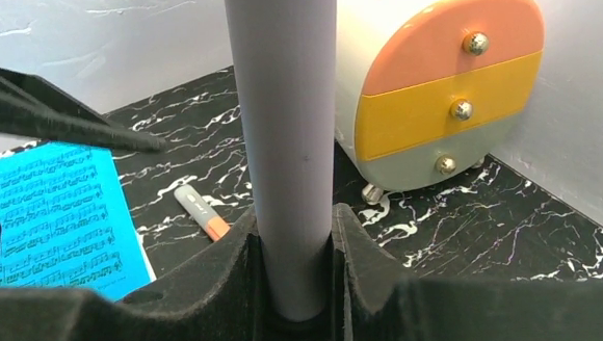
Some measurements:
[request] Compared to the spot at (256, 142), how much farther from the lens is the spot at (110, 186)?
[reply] 48.4 cm
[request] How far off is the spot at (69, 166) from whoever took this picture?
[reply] 60.5 cm
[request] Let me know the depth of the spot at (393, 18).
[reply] 38.7 cm
